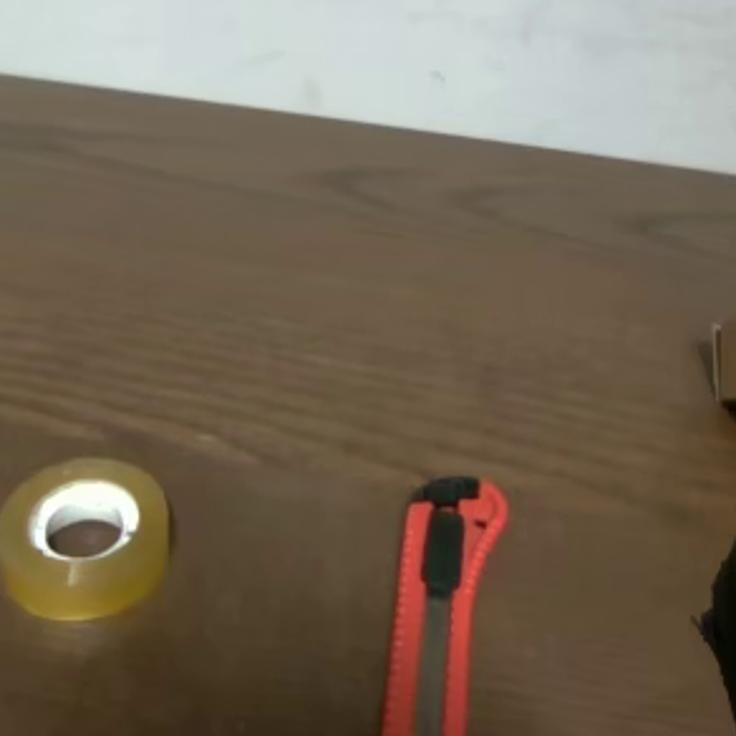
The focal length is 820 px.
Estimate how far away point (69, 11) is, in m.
0.59
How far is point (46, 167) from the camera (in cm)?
51.4
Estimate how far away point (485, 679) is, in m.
0.26
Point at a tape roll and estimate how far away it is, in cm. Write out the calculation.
Position in the image: (86, 487)
Opposite edges: (81, 460), (81, 618)
Span in pixels = 618 - 460 = 158 px
Actual span ≈ 5.5 cm
Depth = focal length × actual span / span in pixels = 820 × 5.5 / 158 = 28.5 cm
